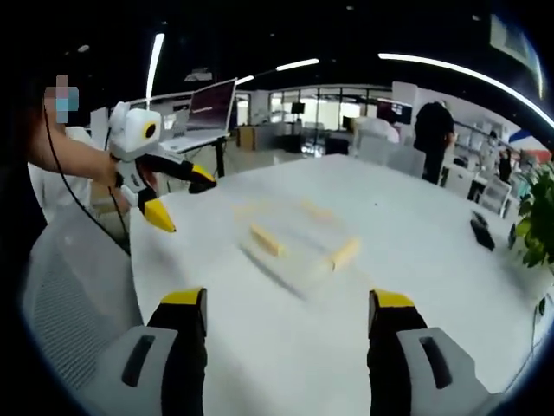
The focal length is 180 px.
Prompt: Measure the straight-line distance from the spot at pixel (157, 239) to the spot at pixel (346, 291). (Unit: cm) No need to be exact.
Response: 37 centimeters

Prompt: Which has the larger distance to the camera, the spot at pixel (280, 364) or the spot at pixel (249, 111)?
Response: The spot at pixel (249, 111) is deeper.

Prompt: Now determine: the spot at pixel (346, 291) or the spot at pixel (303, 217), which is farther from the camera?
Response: It would be the spot at pixel (303, 217).

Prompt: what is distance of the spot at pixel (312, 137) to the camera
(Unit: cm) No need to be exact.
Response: Approximately 494 centimeters.

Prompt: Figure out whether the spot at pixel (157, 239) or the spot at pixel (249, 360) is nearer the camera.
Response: The spot at pixel (249, 360), I think.

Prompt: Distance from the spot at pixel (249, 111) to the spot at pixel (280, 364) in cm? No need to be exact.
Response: roughly 620 centimeters

